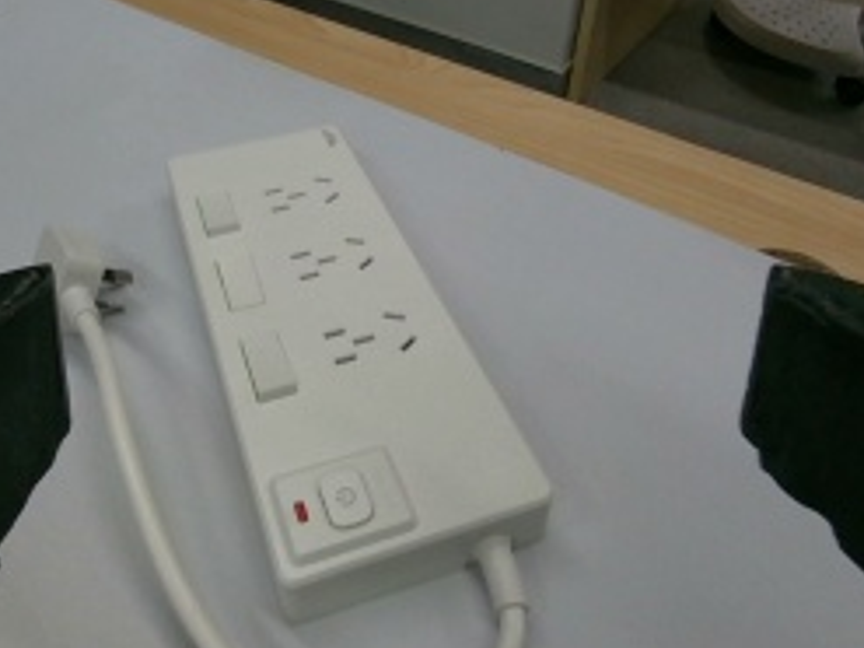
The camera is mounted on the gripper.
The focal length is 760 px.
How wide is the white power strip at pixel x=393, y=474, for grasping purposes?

8.2 cm

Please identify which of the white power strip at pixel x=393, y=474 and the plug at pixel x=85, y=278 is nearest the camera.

The white power strip

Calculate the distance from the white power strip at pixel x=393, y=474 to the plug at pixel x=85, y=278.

14.2 cm

